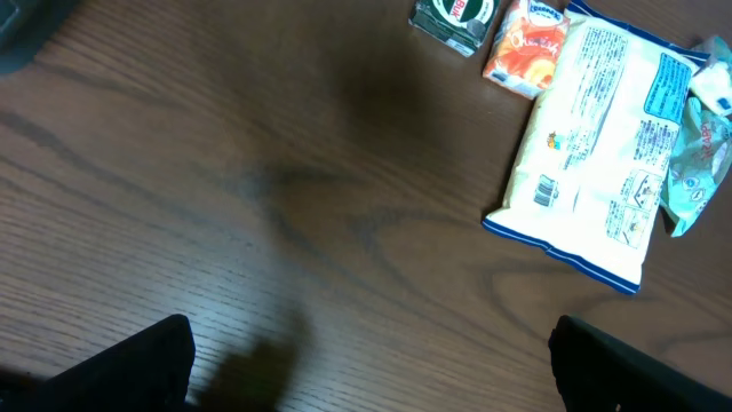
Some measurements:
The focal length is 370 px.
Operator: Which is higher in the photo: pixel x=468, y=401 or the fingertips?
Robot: the fingertips
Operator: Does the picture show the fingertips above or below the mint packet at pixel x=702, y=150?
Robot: below
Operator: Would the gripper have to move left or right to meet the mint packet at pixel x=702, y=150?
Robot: right
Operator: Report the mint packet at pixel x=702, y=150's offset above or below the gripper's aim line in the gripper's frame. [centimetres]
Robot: down: 2.9
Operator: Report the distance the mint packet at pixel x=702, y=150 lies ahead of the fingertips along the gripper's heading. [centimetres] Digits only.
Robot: 25.3
